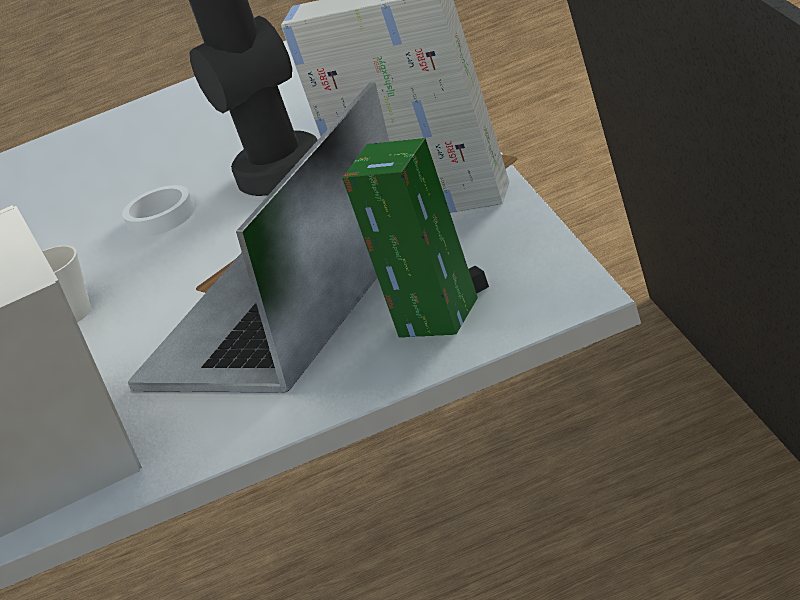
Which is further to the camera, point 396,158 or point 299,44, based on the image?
point 299,44

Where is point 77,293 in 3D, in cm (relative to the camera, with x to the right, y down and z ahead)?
(-40.0, -0.8, 241.8)

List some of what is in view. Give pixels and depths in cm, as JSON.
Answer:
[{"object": "box", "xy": [411, 237], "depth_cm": 207.2}]

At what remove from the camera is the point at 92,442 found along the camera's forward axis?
2.048 metres

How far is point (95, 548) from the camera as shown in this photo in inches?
79.77

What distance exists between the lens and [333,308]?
7.222 feet

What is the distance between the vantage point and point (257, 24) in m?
2.533

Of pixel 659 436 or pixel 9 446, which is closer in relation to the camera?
pixel 9 446

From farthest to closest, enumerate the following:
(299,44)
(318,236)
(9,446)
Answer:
1. (299,44)
2. (318,236)
3. (9,446)

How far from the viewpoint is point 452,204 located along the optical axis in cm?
237.3

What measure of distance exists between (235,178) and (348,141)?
17.17 inches

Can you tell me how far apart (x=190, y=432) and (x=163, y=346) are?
0.192m

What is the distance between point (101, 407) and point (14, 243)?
20.5 cm

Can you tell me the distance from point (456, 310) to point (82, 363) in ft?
1.347

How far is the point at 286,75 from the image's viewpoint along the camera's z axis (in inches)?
100.39

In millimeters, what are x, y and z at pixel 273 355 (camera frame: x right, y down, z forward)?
(-136, 60, 2101)

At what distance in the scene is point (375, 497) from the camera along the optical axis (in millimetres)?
3170

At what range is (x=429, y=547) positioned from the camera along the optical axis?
3.009m
